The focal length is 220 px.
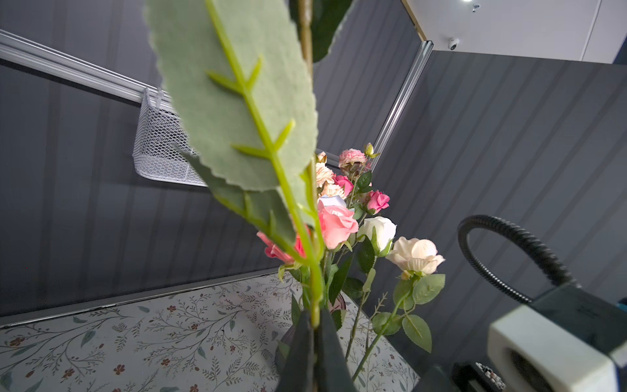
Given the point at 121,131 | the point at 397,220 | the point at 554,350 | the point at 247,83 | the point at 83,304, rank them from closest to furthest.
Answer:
the point at 247,83 < the point at 554,350 < the point at 121,131 < the point at 83,304 < the point at 397,220

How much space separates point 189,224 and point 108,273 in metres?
0.194

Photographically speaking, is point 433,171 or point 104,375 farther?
point 433,171

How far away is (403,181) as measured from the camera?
0.850m

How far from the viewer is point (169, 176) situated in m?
0.382

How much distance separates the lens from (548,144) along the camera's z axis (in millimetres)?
586

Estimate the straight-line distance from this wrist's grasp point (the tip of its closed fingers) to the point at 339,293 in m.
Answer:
0.214

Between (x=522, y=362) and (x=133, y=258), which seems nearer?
(x=522, y=362)

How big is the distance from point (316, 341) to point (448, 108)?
2.907 ft

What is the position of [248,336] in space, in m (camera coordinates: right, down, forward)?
(-0.174, 0.347, 0.579)

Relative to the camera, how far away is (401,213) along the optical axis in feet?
2.774

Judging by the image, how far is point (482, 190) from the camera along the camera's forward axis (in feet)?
2.221

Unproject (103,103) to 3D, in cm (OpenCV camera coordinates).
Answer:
(-36.5, -15.0, 38.1)

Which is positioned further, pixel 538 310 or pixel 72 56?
pixel 72 56

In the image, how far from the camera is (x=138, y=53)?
0.379m

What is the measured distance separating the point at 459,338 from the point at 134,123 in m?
1.008

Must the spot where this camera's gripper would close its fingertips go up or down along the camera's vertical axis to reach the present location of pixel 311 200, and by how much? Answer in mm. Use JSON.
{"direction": "up", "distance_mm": 49}

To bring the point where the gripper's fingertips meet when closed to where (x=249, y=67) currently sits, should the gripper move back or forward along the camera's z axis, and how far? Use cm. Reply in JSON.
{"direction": "back", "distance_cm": 3.7}

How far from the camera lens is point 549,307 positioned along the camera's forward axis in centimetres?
9.4

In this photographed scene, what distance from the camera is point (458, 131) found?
2.406ft

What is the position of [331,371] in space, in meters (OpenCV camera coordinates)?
(0.005, 0.046, 0.062)

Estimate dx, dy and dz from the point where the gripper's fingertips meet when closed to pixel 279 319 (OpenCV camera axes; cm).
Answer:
(-10.5, 29.8, 57.1)

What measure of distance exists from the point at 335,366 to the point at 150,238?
62.7cm

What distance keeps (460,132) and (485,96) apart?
114mm

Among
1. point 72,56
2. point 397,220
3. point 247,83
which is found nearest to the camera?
point 247,83

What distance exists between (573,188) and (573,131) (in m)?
0.136

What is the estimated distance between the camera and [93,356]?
1.371 ft
